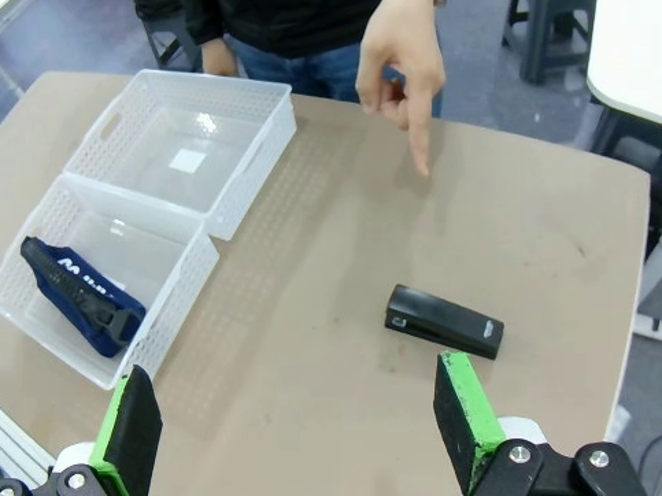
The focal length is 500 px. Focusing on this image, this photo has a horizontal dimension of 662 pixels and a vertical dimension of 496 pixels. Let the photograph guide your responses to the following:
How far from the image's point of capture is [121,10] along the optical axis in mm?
2725

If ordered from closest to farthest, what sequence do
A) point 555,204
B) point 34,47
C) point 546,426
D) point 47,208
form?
point 546,426
point 555,204
point 47,208
point 34,47

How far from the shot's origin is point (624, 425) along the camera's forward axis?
1137mm

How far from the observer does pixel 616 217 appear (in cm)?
50.9

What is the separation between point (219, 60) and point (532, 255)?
0.66m

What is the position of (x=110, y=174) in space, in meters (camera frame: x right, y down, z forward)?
(-0.338, -0.112, 0.707)

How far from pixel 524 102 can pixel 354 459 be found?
168.5 centimetres

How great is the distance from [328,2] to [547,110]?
1334 millimetres

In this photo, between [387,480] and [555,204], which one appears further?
[555,204]

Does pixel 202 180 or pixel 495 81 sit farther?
pixel 495 81

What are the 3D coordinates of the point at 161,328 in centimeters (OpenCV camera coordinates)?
(-18.5, 8.6, 51.6)

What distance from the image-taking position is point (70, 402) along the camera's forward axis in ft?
1.78

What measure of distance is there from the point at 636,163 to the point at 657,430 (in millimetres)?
935

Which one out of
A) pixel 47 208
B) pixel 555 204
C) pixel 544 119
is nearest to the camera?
pixel 555 204

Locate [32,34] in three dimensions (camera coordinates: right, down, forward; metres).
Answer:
(-2.186, -1.553, 2.947)

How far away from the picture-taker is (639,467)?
42.17 inches

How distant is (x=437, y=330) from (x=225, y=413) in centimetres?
23.5

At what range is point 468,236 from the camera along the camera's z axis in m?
0.54

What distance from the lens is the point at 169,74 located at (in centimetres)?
69.6

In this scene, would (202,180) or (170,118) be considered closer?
(202,180)

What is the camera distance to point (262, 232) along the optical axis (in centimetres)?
60.2

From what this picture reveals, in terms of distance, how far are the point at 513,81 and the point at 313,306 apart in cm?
165.0

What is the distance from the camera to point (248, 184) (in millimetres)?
597
